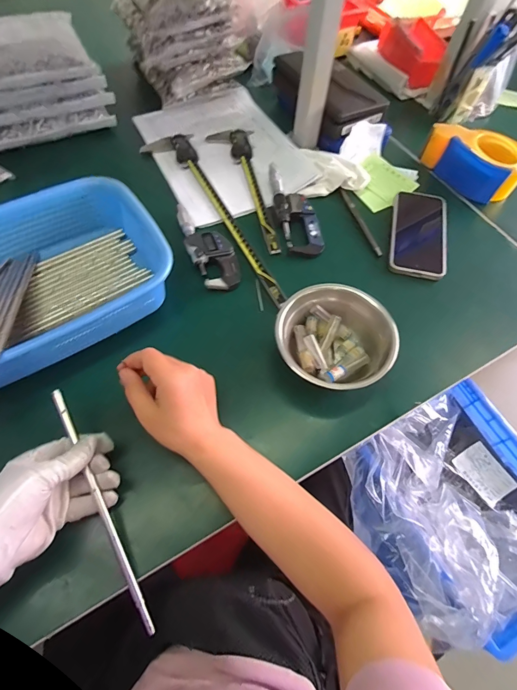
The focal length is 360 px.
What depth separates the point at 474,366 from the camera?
42.8 centimetres

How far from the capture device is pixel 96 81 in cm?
55.7

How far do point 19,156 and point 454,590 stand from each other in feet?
3.177

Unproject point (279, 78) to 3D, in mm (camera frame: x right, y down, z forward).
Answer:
(38, -467, 632)

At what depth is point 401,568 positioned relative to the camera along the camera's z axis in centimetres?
57.7

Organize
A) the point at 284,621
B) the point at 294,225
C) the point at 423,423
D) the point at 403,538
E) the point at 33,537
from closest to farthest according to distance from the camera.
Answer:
the point at 33,537 → the point at 284,621 → the point at 294,225 → the point at 403,538 → the point at 423,423

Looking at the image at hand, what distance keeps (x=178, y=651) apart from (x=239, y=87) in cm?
83.9

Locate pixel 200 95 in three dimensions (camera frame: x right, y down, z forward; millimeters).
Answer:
(-104, -447, 647)

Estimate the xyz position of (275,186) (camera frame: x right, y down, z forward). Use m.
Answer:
(0.026, -0.240, 0.548)

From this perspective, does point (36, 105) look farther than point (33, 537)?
Yes

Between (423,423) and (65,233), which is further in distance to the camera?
(423,423)

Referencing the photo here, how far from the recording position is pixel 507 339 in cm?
44.2

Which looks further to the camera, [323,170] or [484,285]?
[323,170]

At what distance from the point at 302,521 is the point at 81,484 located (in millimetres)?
204

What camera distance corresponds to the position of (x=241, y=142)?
60.2 centimetres

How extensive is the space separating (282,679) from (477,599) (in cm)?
31.4

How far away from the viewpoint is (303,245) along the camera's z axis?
502mm

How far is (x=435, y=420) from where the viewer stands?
708mm

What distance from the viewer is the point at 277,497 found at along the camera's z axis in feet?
1.064

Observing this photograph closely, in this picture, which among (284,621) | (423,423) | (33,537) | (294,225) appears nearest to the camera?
(33,537)

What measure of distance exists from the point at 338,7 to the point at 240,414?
508mm

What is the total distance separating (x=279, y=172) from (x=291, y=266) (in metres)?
0.175

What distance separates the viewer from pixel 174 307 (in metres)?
0.456
